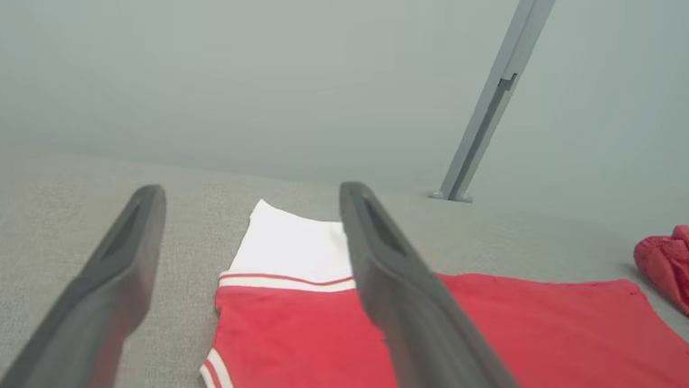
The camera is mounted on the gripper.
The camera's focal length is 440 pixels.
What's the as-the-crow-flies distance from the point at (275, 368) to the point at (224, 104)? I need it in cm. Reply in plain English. About 57.9 centimeters.
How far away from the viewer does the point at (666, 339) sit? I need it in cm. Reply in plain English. Somewhere near 43.9 centimeters.
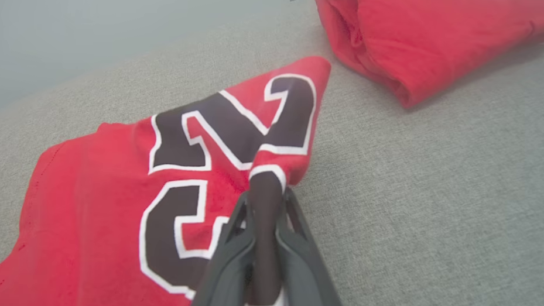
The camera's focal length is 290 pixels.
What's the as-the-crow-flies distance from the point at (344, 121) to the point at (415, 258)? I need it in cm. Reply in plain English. About 9.9 centimeters.
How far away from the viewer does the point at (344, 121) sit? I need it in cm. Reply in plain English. Somewhere near 20.3 centimeters.
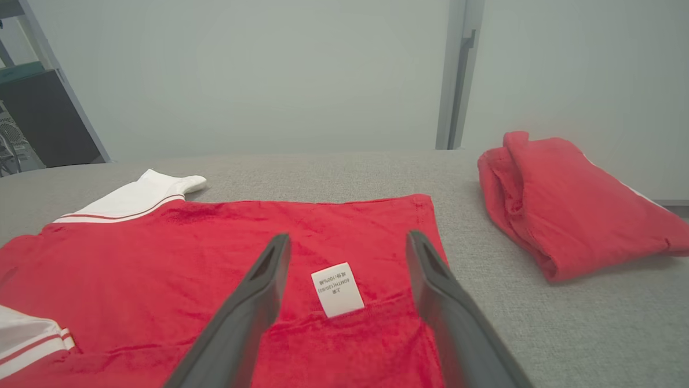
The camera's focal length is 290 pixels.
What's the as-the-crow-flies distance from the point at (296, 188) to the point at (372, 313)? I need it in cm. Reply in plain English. About 20.5 centimeters.
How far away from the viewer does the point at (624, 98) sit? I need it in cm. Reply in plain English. Somewhere near 64.6 centimeters.
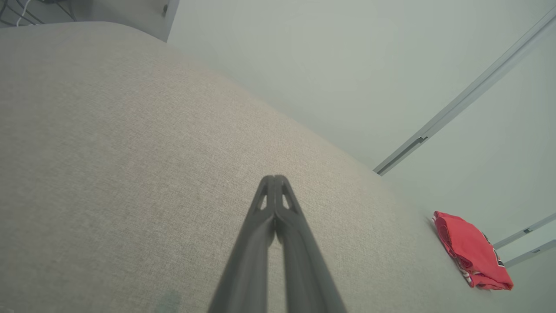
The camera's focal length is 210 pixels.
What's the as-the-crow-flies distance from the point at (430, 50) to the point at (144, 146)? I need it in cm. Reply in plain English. About 86.1 centimeters.
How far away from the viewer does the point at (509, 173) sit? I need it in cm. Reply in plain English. Somewhere near 91.6 centimeters.
